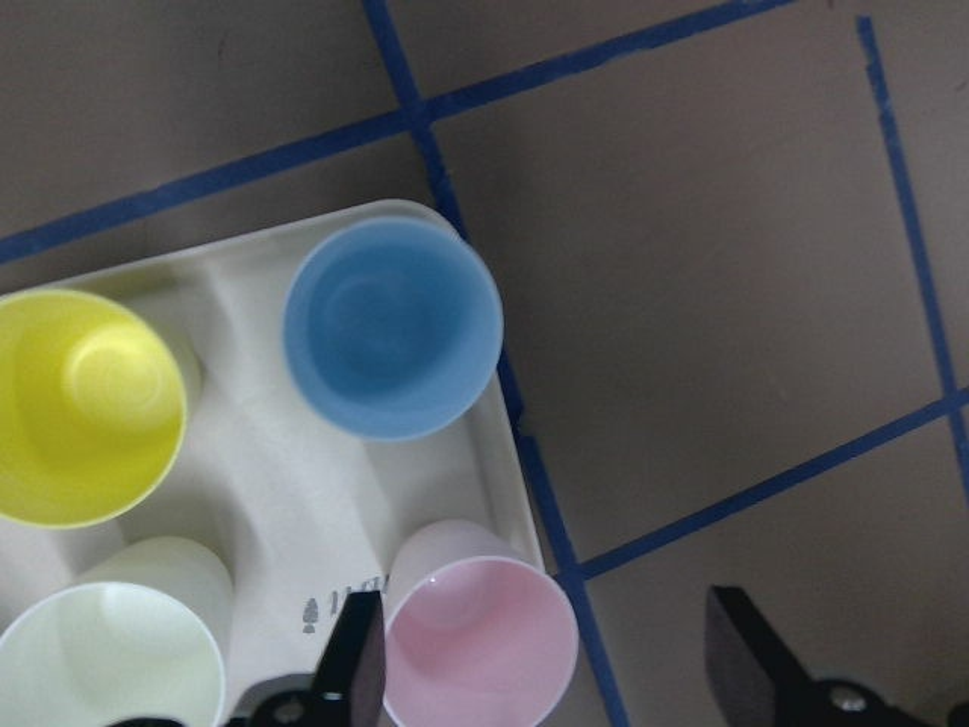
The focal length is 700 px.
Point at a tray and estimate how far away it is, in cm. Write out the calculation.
Location: (308, 508)
Edge pixels: (185, 251), (292, 673)
Apparent span = √((292 - 185)² + (673 - 251)²) = 435 px
Actual span ≈ 20.1 cm
Depth = focal length · actual span / apparent span = 700 · 20.1 / 435 = 32.3 cm
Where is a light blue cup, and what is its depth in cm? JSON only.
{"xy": [391, 326], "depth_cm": 32.4}
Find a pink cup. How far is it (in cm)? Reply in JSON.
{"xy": [482, 635], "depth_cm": 33.7}
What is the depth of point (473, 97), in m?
0.328
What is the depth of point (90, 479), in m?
0.261
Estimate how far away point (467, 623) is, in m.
0.349
